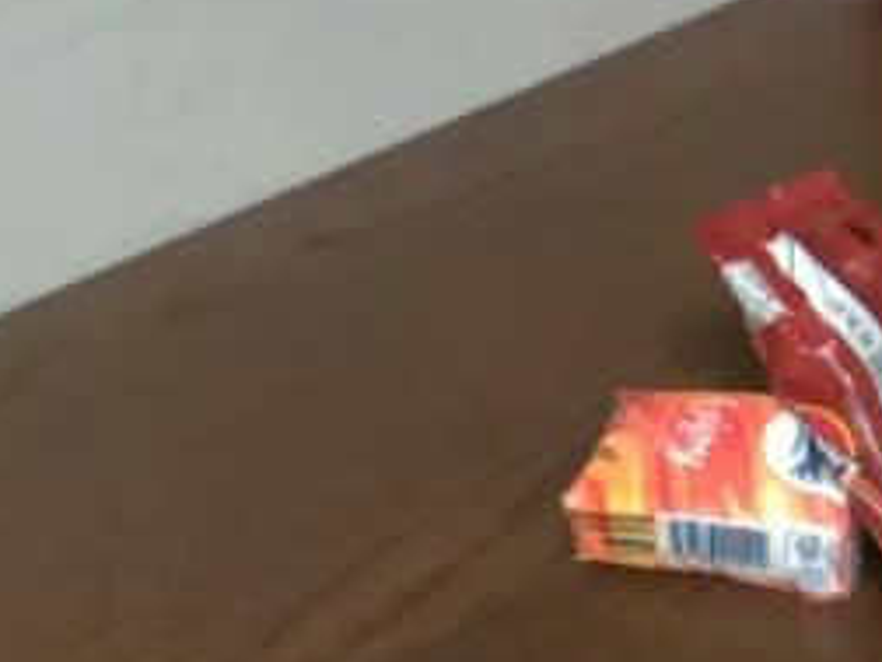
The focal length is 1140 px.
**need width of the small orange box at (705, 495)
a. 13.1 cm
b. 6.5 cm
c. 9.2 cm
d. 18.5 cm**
b

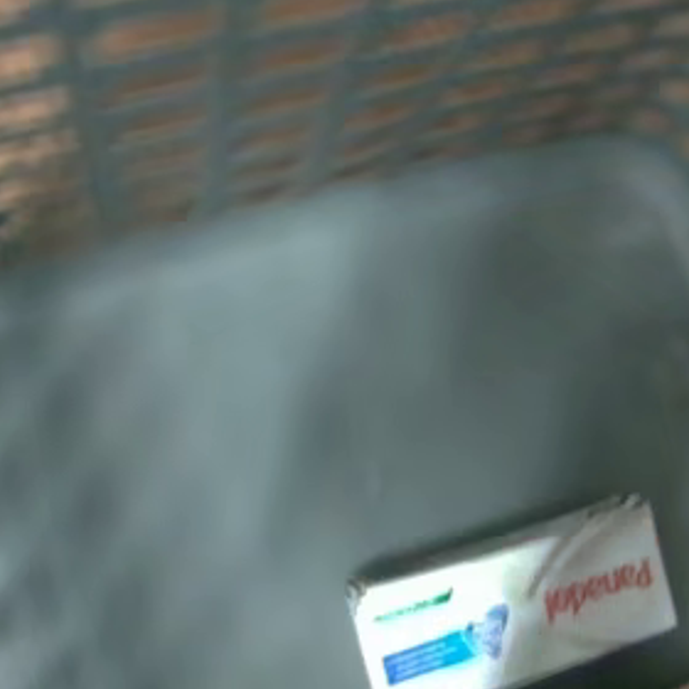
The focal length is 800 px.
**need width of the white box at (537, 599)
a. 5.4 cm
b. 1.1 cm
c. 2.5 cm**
a

